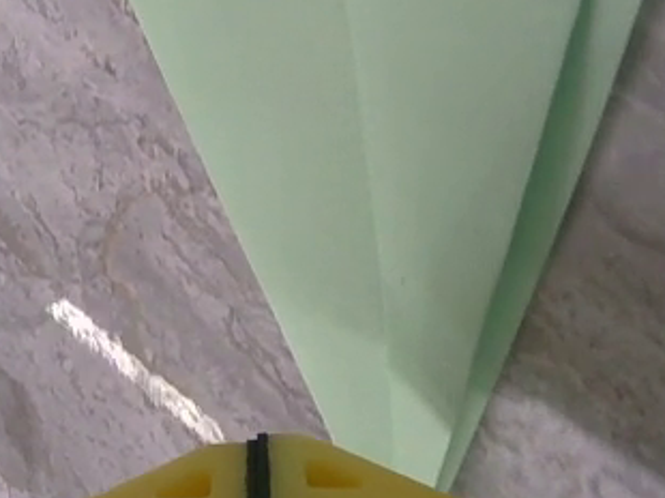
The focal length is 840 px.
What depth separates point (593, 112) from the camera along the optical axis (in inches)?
3.80

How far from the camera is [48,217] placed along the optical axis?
0.154 meters

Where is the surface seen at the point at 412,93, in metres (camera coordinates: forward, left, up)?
(0.107, -0.010, 0.020)

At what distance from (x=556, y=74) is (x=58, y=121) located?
0.089m

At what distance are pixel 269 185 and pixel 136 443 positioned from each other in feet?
0.206

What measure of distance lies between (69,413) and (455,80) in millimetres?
107

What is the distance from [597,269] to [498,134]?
0.020 metres

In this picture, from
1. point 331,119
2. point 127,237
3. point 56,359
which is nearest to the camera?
point 331,119

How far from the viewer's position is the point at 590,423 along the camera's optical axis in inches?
4.28

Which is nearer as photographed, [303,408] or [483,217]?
[483,217]

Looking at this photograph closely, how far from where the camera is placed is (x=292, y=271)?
4.96 inches

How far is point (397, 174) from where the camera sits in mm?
111

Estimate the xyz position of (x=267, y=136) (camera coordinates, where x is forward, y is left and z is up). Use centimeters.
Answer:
(12.2, 1.0, 1.7)

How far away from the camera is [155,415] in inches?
6.00

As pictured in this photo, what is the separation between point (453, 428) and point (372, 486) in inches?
1.58

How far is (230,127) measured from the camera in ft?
0.411

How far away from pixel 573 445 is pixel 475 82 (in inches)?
1.85

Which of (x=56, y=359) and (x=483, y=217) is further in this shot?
(x=56, y=359)

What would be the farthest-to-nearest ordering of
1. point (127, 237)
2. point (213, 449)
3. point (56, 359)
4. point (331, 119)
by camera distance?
point (56, 359) > point (127, 237) > point (331, 119) > point (213, 449)

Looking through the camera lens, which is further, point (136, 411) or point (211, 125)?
point (136, 411)

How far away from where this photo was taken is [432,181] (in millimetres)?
109

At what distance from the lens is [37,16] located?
14.1 centimetres

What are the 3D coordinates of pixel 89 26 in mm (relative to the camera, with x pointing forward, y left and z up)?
(135, 41, 37)
